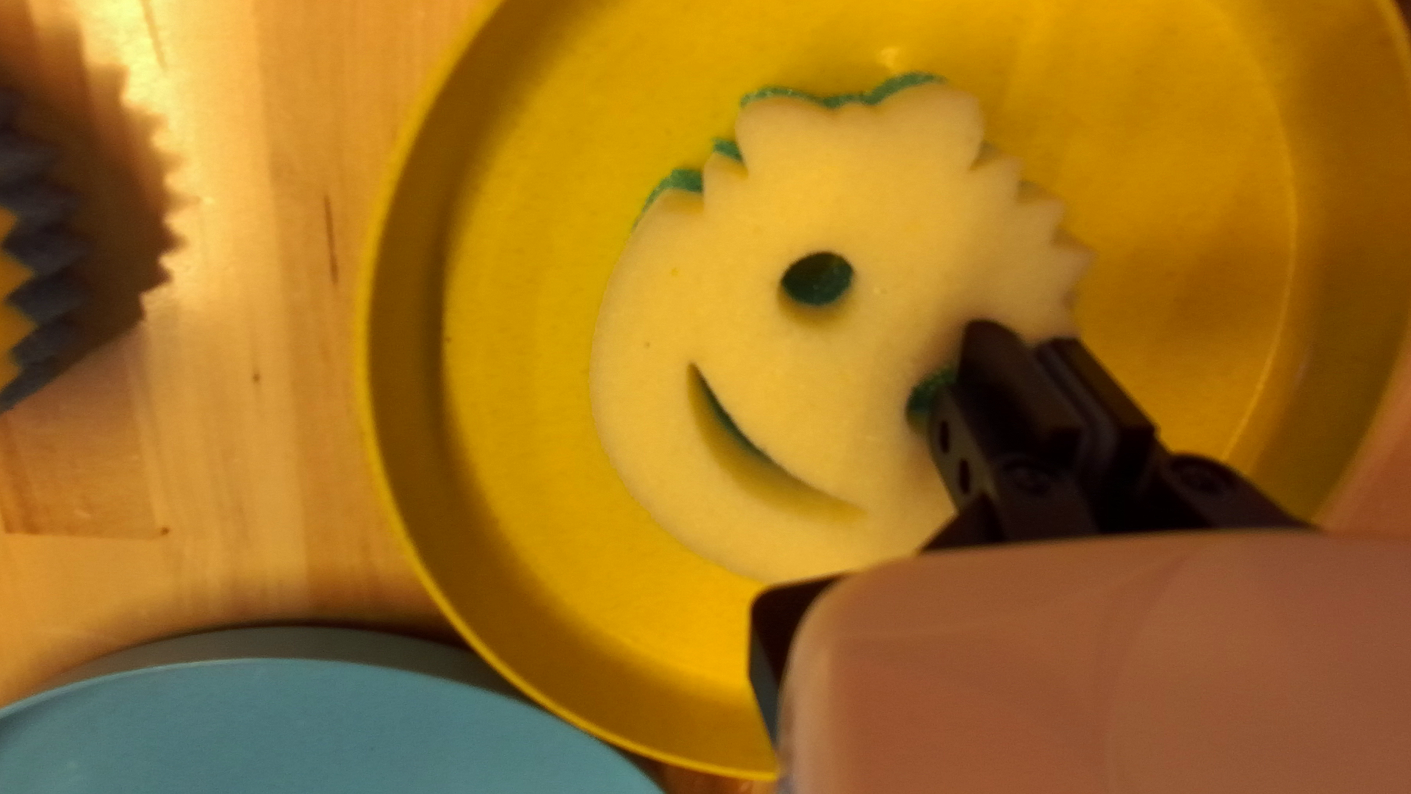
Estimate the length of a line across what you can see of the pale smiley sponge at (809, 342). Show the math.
Physical size ≈ 10.3 cm
Endpoints: (679, 539), (972, 98)
Size in the image = √((972 - 679)² + (539 - 98)²) = 529 px
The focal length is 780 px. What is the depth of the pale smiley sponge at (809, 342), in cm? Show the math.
Depth = focal length · physical size / size in the image = 780 · 10.3 / 529 = 15.2 cm
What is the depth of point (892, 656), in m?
0.069
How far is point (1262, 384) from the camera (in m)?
0.217
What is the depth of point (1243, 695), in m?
0.064
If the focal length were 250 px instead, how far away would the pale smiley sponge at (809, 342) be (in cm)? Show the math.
Depth = focal length · physical size / size in the image = 250 · 10.3 / 529 = 4.9 cm
